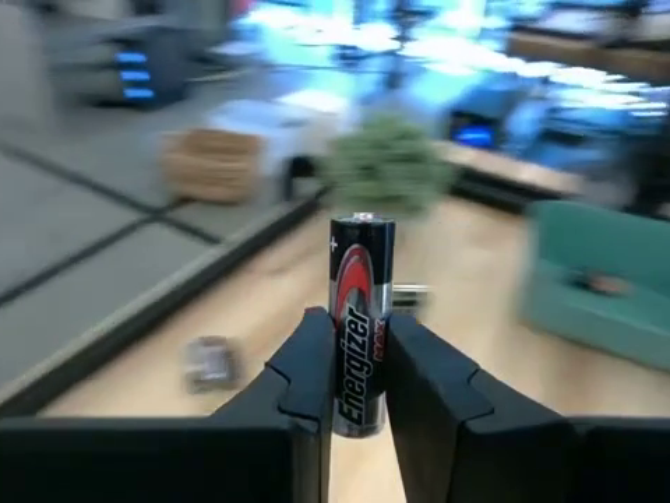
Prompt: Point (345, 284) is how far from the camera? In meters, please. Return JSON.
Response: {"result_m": 0.097}

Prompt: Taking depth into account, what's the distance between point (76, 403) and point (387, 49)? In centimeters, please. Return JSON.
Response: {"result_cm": 458.7}

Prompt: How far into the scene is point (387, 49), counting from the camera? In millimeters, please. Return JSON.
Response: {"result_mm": 4386}

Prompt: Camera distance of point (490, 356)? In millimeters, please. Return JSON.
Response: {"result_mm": 420}

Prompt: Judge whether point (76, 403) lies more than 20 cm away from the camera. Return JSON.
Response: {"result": true}

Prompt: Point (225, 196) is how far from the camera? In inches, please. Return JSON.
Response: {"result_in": 87.2}

